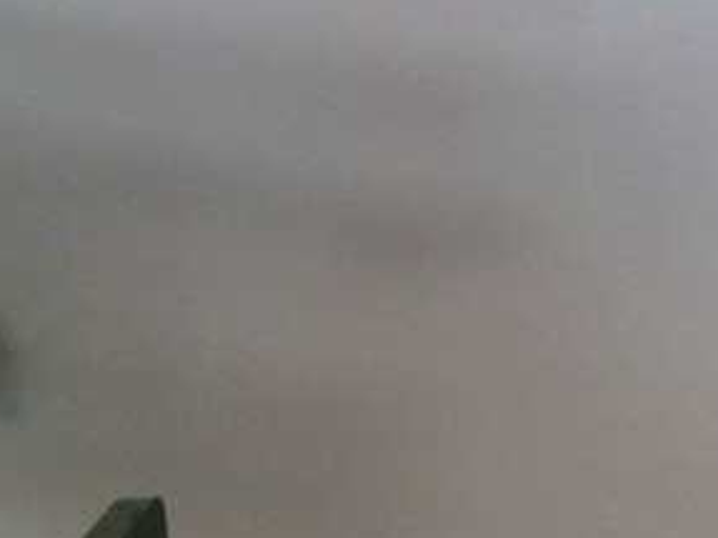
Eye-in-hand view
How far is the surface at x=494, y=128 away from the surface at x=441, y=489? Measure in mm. 248 millimetres
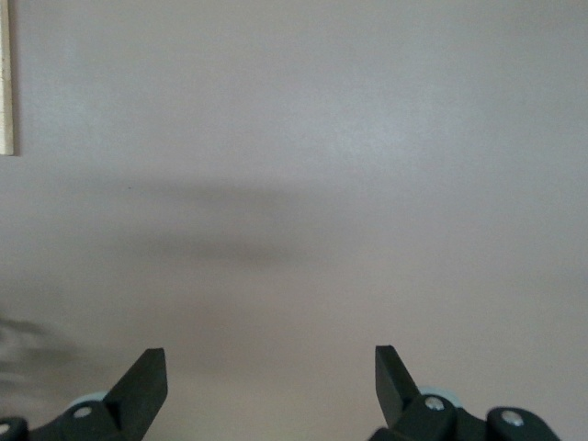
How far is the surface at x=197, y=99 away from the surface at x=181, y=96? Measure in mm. 24 millimetres
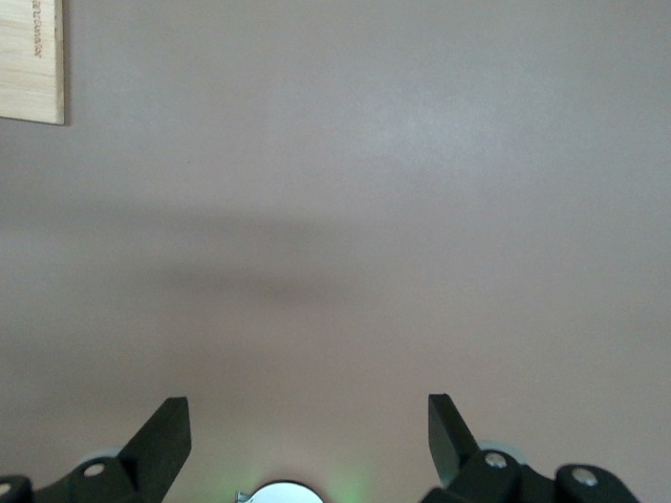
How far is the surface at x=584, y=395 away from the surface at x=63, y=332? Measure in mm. 841 millimetres
